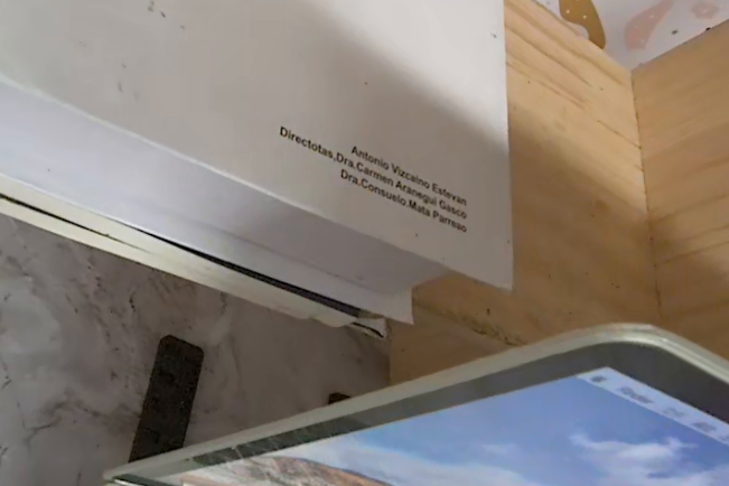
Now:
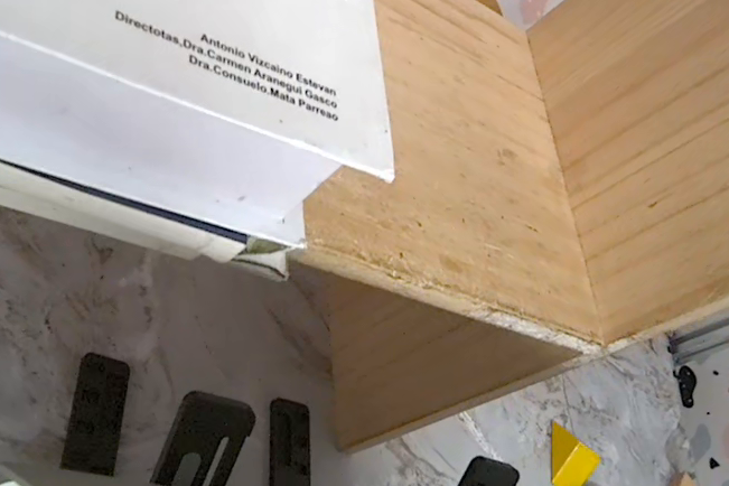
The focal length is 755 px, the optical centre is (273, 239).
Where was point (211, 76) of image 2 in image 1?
[357, 190]
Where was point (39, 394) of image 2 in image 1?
[120, 369]
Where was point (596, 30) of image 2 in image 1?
[704, 87]
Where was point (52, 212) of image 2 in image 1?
[187, 272]
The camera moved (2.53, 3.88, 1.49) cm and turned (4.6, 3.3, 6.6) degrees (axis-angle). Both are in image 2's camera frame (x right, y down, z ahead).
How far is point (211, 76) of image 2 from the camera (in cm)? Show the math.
In image 1: (357, 190)
Lens distortion: small, but non-square pixels can throw off triangulation
Estimated depth ~ 18.1 cm
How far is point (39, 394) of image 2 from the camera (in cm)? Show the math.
In image 1: (120, 369)
Lens distortion: small, but non-square pixels can throw off triangulation
Estimated depth ~ 42.4 cm
